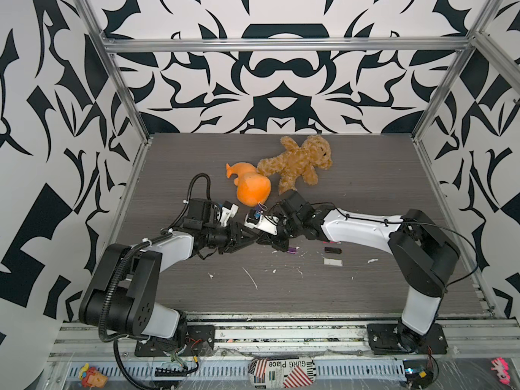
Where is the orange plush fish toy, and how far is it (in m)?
(254, 187), 0.962 m
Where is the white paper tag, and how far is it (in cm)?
(339, 262), 88.5 cm
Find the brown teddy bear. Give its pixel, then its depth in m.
(304, 159), 1.061 m
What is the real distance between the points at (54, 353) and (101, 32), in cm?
92.1
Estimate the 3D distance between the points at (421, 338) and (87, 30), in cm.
122.6
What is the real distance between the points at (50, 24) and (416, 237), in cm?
99.1
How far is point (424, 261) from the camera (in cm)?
48.3
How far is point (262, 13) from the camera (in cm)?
88.0
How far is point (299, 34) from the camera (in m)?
0.937
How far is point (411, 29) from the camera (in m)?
0.930
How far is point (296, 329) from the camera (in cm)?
78.3
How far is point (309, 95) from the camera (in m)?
1.124
